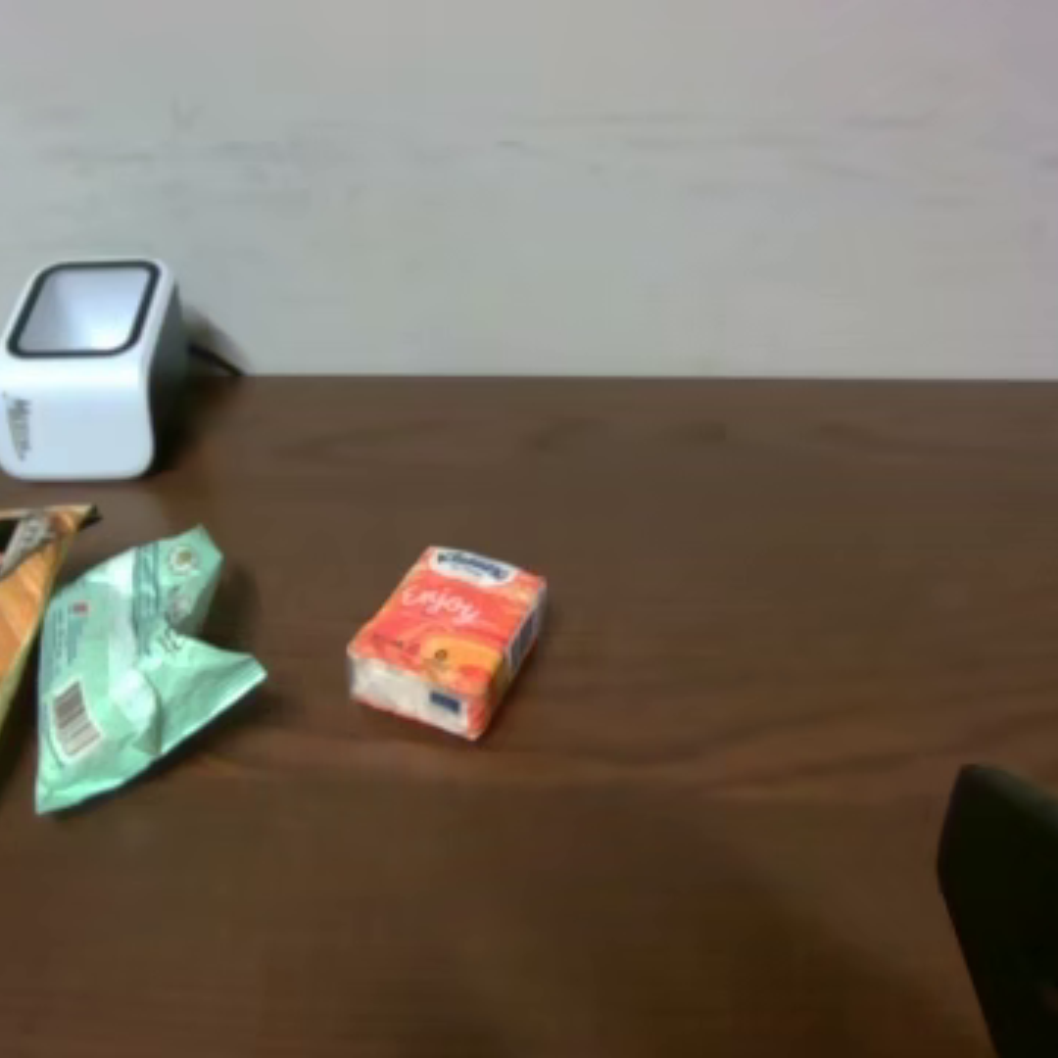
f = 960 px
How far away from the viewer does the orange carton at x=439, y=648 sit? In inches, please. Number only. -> 13
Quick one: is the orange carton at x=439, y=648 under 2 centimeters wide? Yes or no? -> No
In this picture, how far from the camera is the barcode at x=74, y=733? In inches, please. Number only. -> 12
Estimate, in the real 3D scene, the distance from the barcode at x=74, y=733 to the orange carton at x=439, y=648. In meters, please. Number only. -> 0.12
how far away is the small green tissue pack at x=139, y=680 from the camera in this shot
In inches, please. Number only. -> 12
